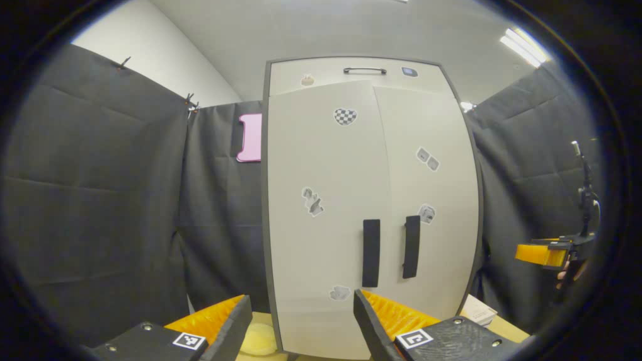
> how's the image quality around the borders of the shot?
dark, rounded edges with fisheye distortion
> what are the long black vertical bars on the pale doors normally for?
pulling the doors open
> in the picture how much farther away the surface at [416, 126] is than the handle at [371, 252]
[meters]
About 0.060 m.
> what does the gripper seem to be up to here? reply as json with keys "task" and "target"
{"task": "probably approaching to open a door", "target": "white cabinet"}
